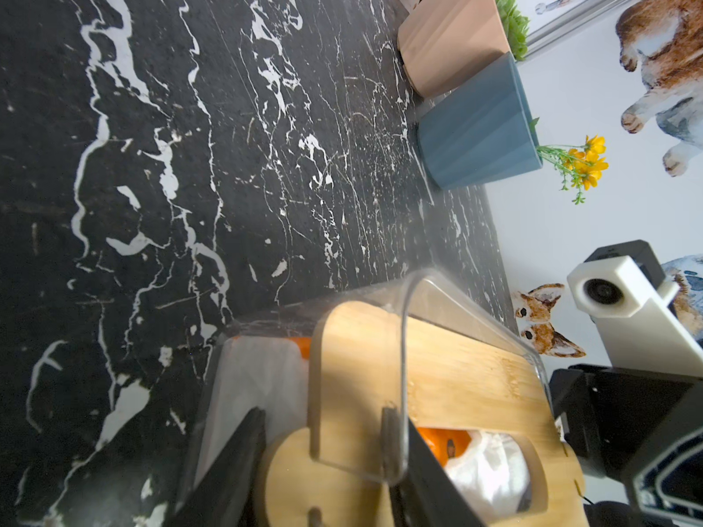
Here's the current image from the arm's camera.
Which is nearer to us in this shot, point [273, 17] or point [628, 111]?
That's point [273, 17].
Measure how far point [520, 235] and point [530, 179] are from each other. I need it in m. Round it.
Close to 0.12 m.
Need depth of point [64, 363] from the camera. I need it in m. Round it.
Maybe 0.10 m.
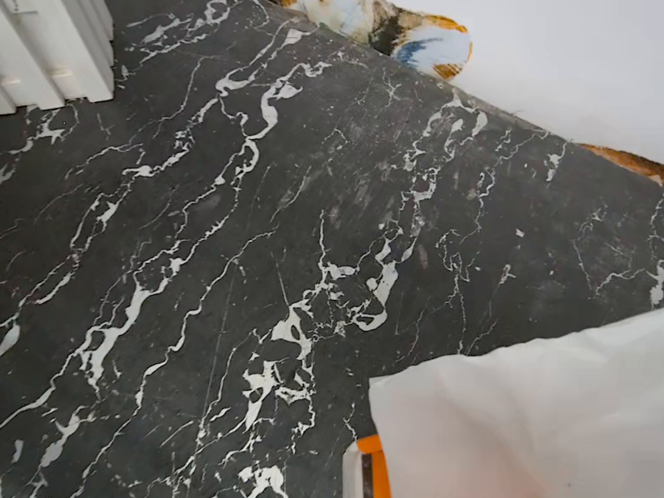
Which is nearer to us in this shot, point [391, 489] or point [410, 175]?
That's point [391, 489].
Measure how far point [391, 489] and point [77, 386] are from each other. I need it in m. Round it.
Close to 0.20 m.
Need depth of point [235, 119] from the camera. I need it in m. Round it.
Maybe 0.37 m.
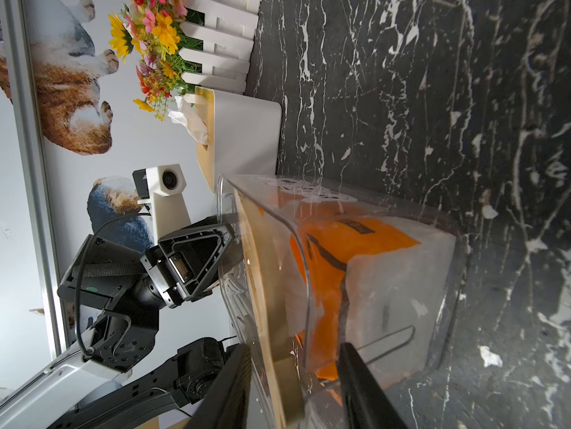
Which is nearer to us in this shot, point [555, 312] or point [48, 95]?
That's point [555, 312].
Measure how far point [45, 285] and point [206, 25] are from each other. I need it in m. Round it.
Close to 0.64 m.
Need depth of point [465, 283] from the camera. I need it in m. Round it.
Maybe 0.13 m.
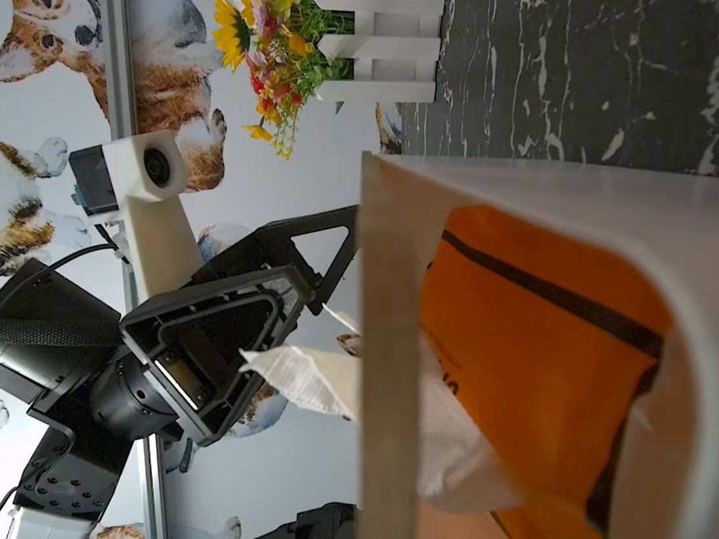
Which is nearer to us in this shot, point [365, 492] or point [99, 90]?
That's point [365, 492].
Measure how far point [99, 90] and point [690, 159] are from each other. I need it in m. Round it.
Close to 0.78 m.
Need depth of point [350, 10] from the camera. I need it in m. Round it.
Maybe 0.42 m.
